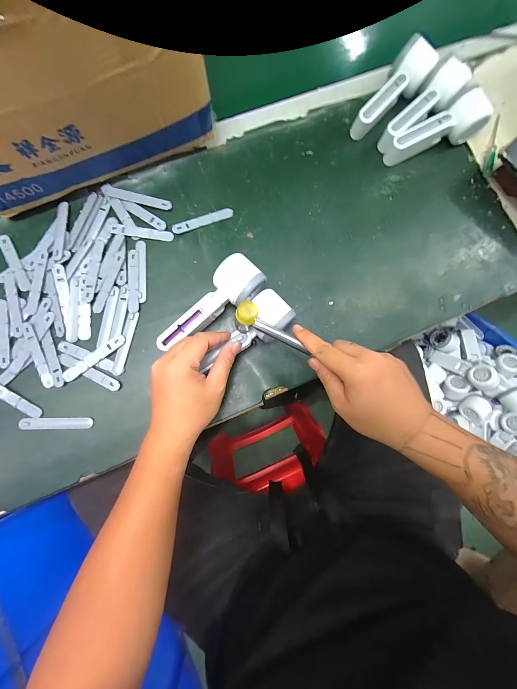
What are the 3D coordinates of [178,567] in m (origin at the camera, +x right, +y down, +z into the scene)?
(-0.111, 0.309, 0.374)

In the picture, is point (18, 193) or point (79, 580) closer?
point (79, 580)

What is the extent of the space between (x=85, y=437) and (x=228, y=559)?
26.7 centimetres

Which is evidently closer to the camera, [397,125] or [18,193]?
[18,193]

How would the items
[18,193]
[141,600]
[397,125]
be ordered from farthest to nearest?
[397,125]
[18,193]
[141,600]

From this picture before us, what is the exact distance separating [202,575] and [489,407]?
0.763m

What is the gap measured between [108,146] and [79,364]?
0.287 metres

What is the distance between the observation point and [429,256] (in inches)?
16.57

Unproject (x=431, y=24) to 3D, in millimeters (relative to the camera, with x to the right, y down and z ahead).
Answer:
(849, -1567, 1320)

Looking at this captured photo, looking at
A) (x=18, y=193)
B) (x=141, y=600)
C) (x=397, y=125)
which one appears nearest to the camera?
(x=141, y=600)

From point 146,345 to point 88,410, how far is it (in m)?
0.117

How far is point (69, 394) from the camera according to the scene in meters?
0.372

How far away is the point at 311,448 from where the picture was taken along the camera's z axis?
2.048 ft

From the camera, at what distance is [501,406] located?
731mm

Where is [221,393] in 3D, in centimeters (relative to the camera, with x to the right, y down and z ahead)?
(-4.5, 5.8, 32.2)

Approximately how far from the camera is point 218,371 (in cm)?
32.0

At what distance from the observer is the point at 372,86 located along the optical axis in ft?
1.514

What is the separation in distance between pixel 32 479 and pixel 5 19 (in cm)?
46.9

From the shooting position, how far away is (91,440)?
0.363m

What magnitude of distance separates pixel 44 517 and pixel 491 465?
1.781ft

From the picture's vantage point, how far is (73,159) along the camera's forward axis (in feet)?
1.122

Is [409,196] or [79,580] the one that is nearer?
[79,580]

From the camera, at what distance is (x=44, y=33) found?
0.752 feet
